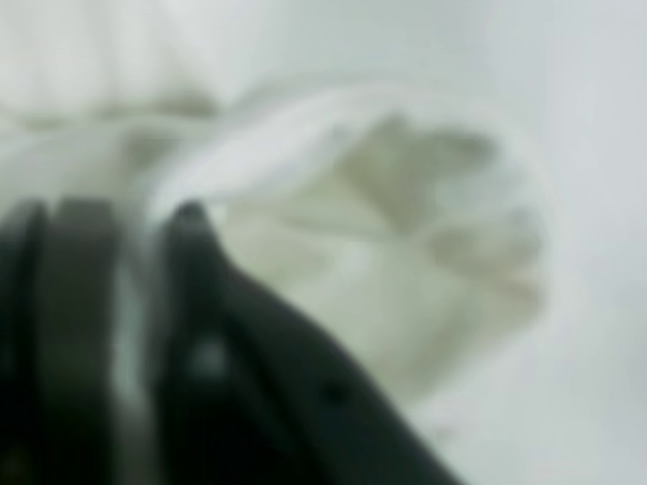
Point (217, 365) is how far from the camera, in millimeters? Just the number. 92
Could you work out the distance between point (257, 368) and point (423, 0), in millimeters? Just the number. 135
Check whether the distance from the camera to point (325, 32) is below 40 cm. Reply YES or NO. YES
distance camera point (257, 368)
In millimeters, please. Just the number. 89
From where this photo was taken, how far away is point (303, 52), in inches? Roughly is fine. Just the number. 8
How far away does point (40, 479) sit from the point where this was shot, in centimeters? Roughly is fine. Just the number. 9
